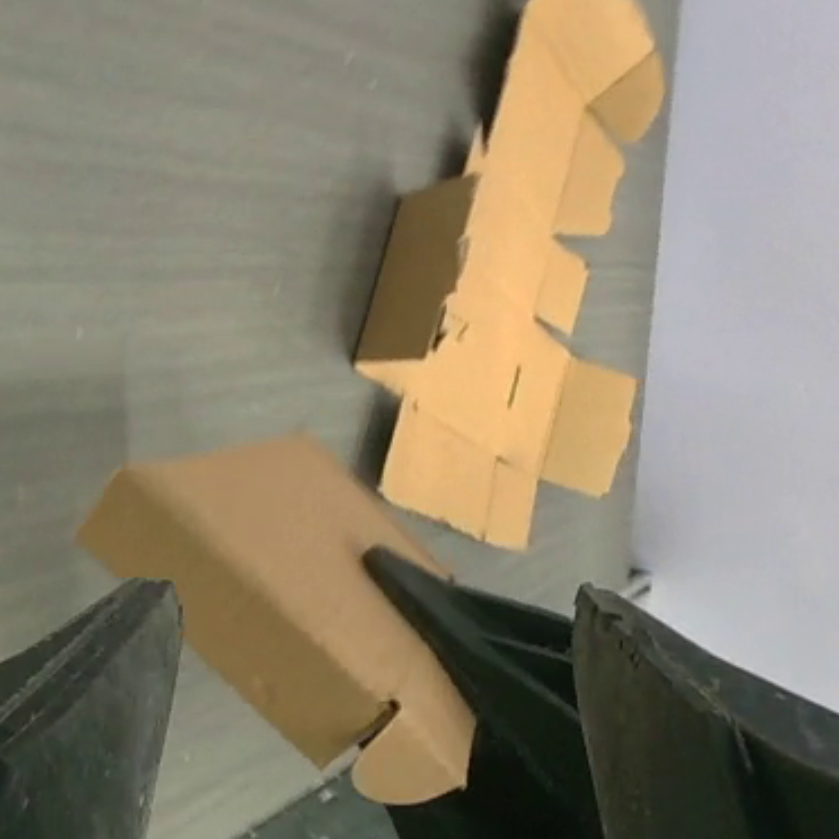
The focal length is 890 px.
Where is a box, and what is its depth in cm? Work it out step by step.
Pixel: (260, 531)
Edge pixels: (166, 460), (468, 749)
Span in pixels = √((468 − 166)² + (749 − 460)²) = 418 px
Actual span ≈ 10.4 cm
Depth = focal length × actual span / span in pixels = 890 × 10.4 / 418 = 22.1 cm
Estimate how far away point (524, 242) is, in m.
0.58
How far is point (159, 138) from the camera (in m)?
0.34
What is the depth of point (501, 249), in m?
0.56
